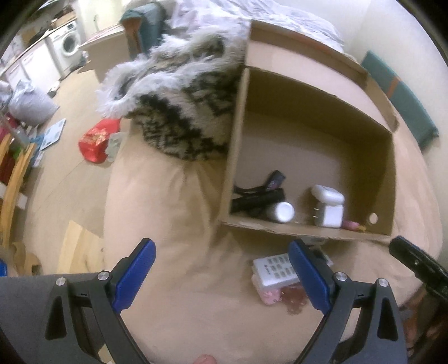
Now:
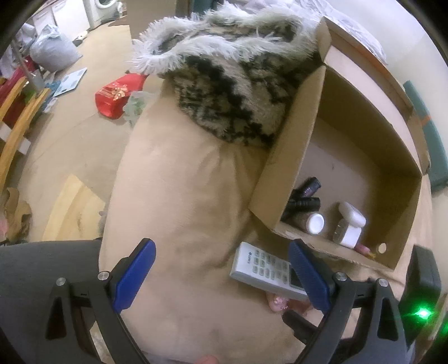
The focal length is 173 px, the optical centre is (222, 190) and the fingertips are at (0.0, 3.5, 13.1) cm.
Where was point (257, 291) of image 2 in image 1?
[246, 287]
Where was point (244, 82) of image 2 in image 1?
[188, 106]
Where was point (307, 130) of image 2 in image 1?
[237, 129]
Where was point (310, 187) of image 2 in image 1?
[274, 180]
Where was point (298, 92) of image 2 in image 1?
[236, 99]
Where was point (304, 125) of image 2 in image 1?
[236, 126]
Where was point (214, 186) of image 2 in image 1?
[185, 201]
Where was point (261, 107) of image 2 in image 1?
[207, 123]
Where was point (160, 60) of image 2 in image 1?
[120, 105]
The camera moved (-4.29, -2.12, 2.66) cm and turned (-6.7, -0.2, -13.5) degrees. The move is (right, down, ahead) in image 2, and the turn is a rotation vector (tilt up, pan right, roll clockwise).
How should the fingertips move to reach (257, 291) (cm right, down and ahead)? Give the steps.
In image 1: (246, 287)
Lens distortion: too large to triangulate
Depth ≈ 19.6 cm
Right of the camera ≈ 4.6 cm
Down from the camera ≈ 13.3 cm
From the fingertips = (right, down, depth) − fingertips = (4.6, 13.3, 19.6) − (0.0, 3.5, 13.1) = (4.6, 9.8, 6.5) cm
Would closing now pinch that exact spot? no
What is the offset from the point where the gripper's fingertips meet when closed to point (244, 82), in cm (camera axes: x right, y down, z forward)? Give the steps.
In image 1: (188, 106)
Lens distortion: too large to triangulate
Depth ≈ 18.5 cm
Right of the camera ≈ 2.7 cm
Down from the camera ≈ -13.4 cm
From the fingertips = (right, down, depth) − fingertips = (2.7, -13.4, 18.5) − (0.0, 3.5, 13.1) = (2.7, -16.9, 5.4) cm
Would closing now pinch that exact spot? no
